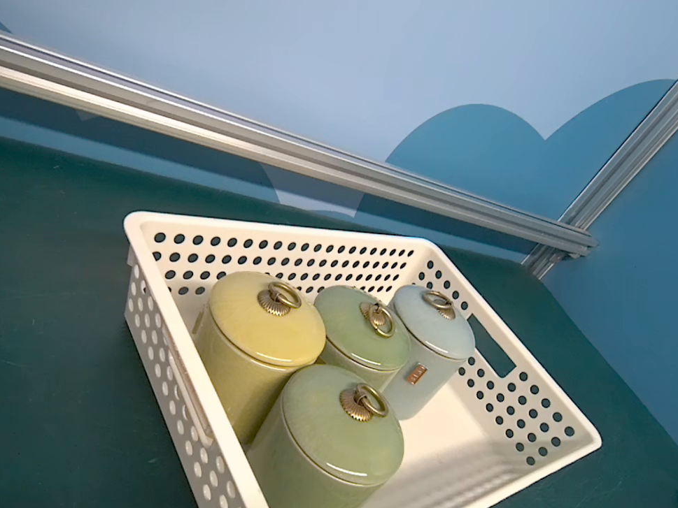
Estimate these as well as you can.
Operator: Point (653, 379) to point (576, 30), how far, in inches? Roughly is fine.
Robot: Somewhere around 18 in.
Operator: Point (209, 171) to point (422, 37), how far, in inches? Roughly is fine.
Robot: Somewhere around 11 in.
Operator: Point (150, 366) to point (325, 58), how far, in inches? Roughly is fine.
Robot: Somewhere around 15 in.
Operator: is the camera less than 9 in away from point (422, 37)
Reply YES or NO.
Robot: NO
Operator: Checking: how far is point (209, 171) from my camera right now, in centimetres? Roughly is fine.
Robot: 54 cm or so.
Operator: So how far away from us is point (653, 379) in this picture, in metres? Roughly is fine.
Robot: Close to 0.72 m.
